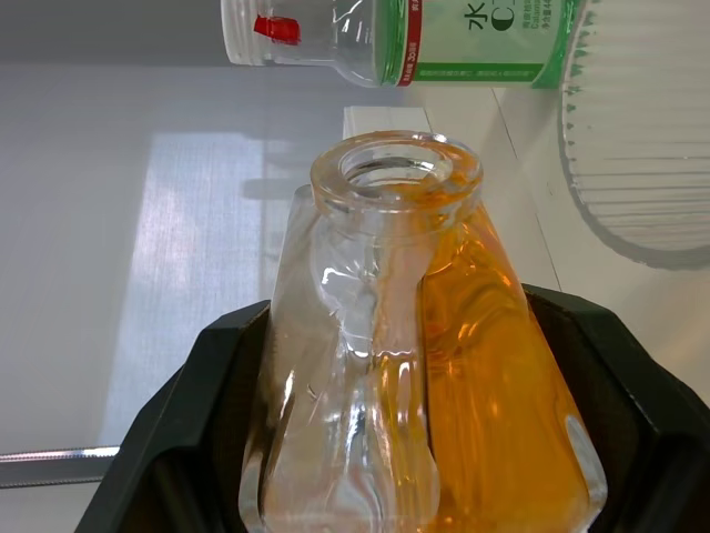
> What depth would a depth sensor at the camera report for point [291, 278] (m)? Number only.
0.089
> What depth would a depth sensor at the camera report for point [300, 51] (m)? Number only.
0.231
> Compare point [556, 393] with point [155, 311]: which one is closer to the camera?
point [556, 393]
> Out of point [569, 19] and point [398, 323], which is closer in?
point [398, 323]
